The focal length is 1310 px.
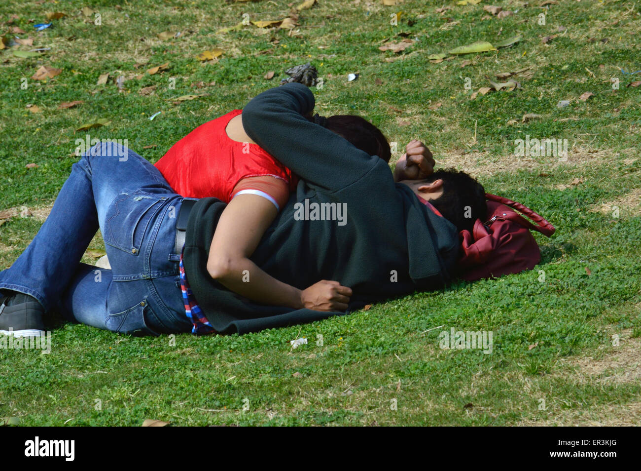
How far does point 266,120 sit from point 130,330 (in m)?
1.51

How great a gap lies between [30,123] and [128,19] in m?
5.15

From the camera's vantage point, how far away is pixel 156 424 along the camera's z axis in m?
5.80

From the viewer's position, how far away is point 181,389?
257 inches

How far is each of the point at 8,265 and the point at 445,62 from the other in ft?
23.3

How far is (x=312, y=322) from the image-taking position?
304 inches

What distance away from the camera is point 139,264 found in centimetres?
742

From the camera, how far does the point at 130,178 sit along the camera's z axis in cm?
793

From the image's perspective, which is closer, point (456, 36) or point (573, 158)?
point (573, 158)

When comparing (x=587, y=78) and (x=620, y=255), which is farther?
(x=587, y=78)

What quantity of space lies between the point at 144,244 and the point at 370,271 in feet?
4.31

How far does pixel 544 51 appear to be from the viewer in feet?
50.6

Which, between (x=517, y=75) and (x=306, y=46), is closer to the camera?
(x=517, y=75)

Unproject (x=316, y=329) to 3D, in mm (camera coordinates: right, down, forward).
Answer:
(-21, 540, 7508)

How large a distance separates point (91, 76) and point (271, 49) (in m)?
2.49

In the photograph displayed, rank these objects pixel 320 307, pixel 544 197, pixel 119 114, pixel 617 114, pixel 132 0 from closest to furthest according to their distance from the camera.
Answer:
pixel 320 307 < pixel 544 197 < pixel 617 114 < pixel 119 114 < pixel 132 0

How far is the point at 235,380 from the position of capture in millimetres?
6574

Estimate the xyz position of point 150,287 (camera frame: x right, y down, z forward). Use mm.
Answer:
(-969, 297, 7449)

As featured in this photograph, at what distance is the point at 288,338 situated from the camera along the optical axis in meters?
7.41

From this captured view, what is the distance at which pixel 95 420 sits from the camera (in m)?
5.94

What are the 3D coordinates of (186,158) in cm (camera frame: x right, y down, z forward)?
(-84, -48, 816)

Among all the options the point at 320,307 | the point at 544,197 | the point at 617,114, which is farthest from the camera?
the point at 617,114

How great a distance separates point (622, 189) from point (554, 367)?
4.28 metres
